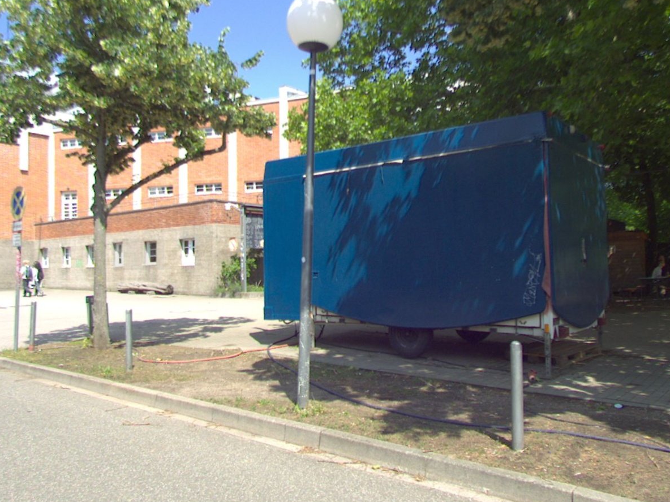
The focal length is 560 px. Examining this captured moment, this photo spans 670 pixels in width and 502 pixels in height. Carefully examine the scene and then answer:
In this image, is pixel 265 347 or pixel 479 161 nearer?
pixel 479 161

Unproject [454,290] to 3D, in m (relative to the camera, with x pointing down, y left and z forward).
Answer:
(0.48, -1.51, 7.16)

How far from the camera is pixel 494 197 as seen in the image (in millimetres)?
6807

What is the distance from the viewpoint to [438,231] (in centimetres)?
728

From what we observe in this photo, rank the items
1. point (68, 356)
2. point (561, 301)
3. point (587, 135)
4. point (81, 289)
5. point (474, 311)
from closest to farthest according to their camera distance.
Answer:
1. point (561, 301)
2. point (474, 311)
3. point (587, 135)
4. point (68, 356)
5. point (81, 289)

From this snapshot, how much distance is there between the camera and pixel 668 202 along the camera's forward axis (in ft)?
58.5

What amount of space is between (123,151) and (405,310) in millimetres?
7794

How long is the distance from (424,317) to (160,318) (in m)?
11.7

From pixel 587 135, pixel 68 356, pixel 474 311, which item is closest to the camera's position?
pixel 474 311

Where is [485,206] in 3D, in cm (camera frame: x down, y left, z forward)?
(-52, -182, 691)

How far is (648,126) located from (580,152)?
8.07 meters

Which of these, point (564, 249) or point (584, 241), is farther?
point (584, 241)

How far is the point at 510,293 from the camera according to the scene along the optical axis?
22.0 feet

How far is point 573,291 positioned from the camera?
6.77m

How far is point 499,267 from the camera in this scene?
22.2 feet

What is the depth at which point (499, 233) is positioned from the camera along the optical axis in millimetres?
6817

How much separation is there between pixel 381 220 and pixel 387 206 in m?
0.21

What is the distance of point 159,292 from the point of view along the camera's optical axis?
25.9 meters

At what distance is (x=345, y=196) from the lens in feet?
27.1

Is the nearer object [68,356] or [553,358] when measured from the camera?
[553,358]

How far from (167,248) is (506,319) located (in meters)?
22.1

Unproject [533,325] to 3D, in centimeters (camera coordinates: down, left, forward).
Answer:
(83, -229, 658)

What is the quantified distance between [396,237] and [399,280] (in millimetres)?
557
